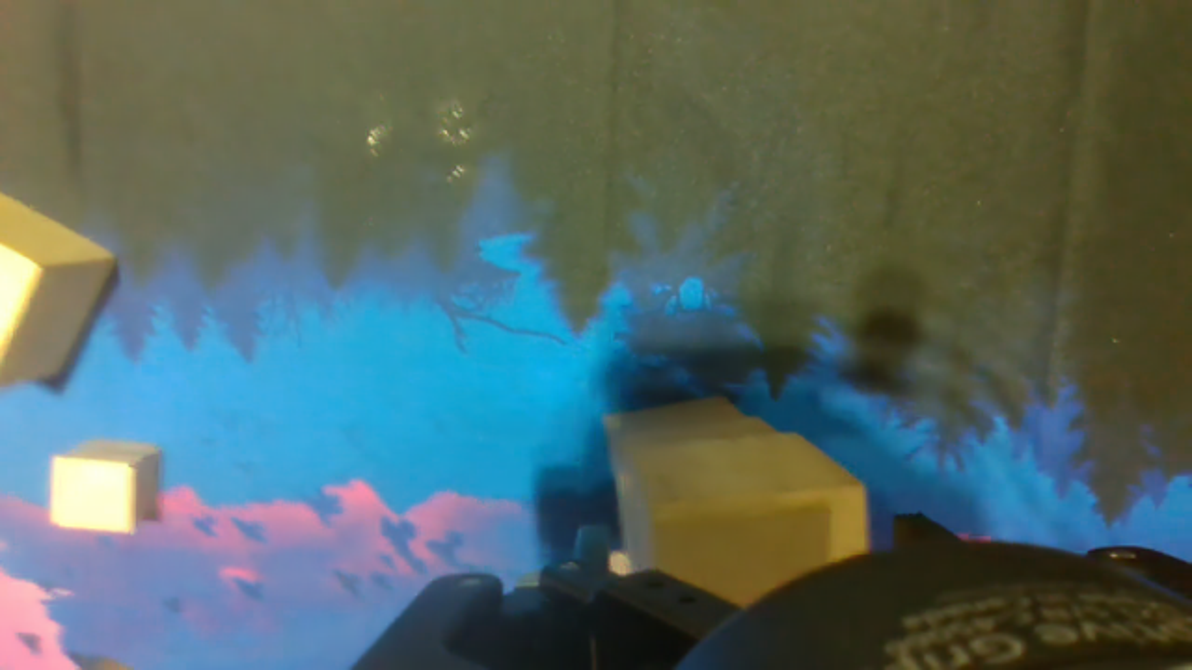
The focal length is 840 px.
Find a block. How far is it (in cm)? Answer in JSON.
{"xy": [105, 477], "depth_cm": 34.6}
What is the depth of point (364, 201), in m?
0.37
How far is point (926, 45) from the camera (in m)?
0.39
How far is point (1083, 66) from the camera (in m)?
0.40
